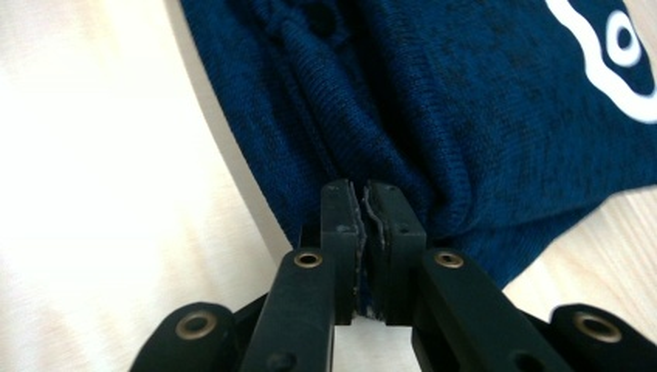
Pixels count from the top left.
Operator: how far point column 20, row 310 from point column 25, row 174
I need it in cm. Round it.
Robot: Roughly 4 centimetres.
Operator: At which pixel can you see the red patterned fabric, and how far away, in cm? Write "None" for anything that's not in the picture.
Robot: None
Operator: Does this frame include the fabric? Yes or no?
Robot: Yes.
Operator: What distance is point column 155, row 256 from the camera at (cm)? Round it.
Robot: Roughly 11 centimetres.
